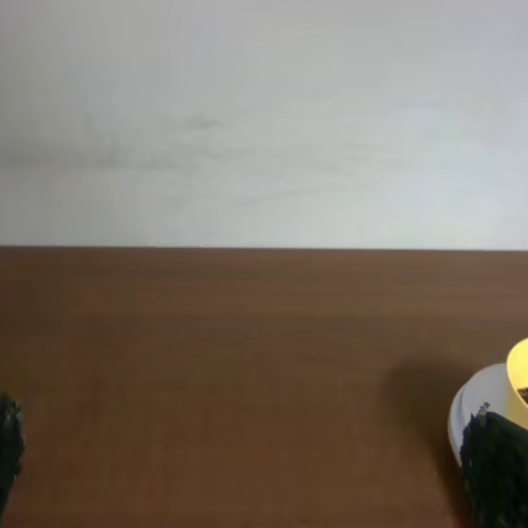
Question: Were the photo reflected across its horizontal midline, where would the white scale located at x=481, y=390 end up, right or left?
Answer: right

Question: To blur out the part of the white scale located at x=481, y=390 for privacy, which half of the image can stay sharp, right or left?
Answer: left

